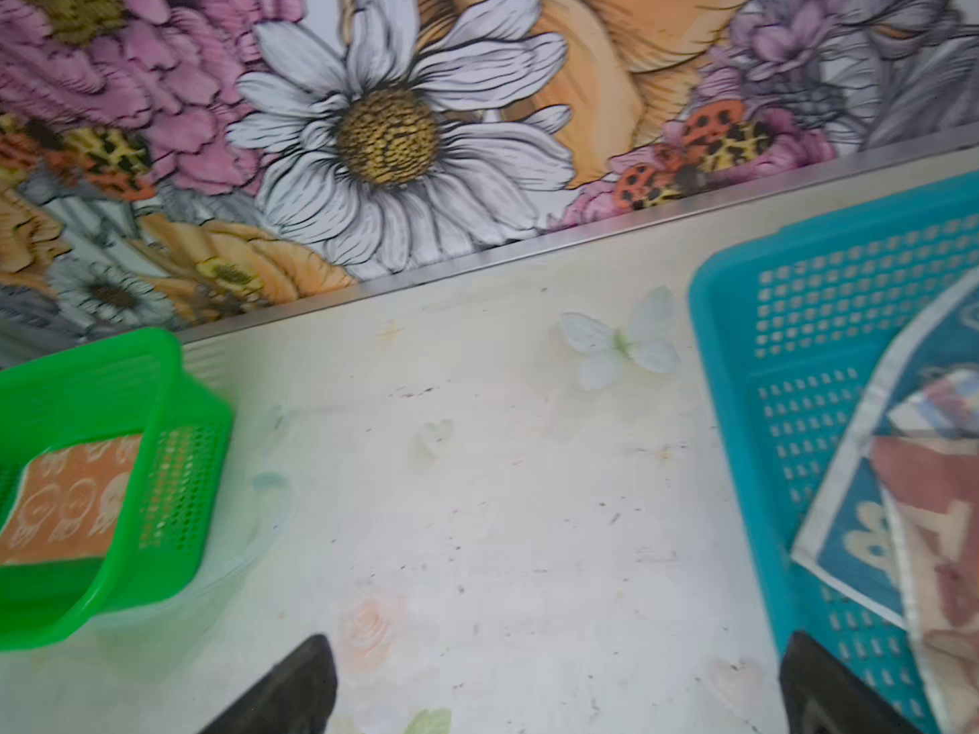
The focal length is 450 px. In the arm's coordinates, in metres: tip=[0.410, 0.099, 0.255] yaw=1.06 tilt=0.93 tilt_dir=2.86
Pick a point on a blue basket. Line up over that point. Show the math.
Blue basket: at (804, 301)
Where the gripper would land: (657, 631)
Offset right in the picture ≈ 0.123 m
Offset up in the picture ≈ 0.190 m
Picture right, in the arm's axes = (cos(yaw), sin(yaw)) = (cos(1.06), sin(1.06)) = (0.489, 0.872)
Picture up, in the arm's axes = (-sin(yaw), cos(yaw)) = (-0.872, 0.489)
Move = offset right × picture right + offset up × picture up = 0.123 × (0.489, 0.872) + 0.190 × (-0.872, 0.489) = (-0.106, 0.200) m
Goal = tip + move = (0.410, 0.099) + (-0.106, 0.200) = (0.304, 0.299) m
Length of the move = √((-0.106)² + 0.200²) = 0.226 m
Already lined up (within 0.02 m)? 0.226 ≥ 0.02, so no
